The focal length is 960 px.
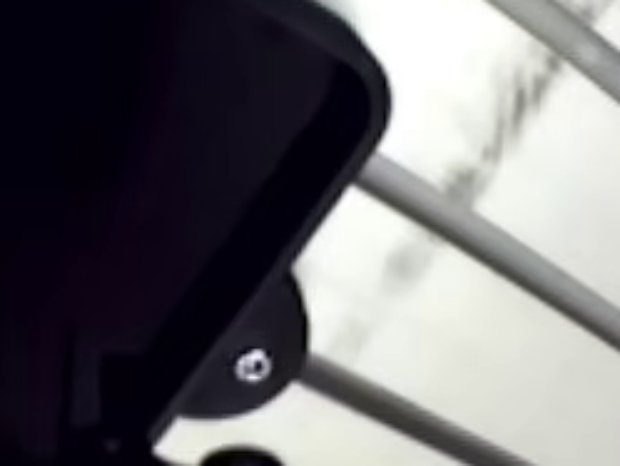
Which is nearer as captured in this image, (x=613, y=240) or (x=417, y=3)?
(x=417, y=3)

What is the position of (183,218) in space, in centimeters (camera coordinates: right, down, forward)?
(-2.7, -0.3, 20.0)

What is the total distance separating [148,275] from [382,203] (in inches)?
2.16

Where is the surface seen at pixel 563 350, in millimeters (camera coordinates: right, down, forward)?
(67, 30, 243)

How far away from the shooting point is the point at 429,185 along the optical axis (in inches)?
8.54

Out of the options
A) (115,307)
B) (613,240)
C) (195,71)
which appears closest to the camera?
(195,71)

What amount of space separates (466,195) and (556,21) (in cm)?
4.4

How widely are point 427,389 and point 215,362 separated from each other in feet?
0.206

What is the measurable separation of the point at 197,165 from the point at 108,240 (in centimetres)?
2.5

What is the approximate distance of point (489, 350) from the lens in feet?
0.780

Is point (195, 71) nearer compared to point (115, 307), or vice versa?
point (195, 71)

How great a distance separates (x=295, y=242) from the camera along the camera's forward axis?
194 mm

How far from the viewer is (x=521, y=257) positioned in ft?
0.758

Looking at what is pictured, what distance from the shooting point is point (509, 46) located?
0.201 m

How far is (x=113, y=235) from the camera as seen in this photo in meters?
0.198

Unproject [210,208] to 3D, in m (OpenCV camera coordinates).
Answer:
(-0.021, -0.005, 0.199)

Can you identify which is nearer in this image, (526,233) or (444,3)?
(444,3)

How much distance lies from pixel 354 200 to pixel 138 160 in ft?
0.164

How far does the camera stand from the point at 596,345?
0.244 m

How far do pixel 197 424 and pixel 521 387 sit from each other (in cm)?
8.5

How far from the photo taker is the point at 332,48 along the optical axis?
17.4 centimetres

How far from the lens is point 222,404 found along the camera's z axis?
22.0cm

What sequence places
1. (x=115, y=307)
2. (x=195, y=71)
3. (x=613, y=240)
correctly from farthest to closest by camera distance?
(x=613, y=240), (x=115, y=307), (x=195, y=71)
